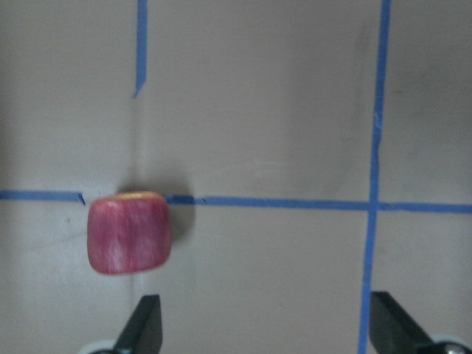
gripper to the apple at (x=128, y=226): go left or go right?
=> Left, I think.
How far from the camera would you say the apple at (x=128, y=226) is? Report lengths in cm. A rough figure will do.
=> Maybe 29 cm.
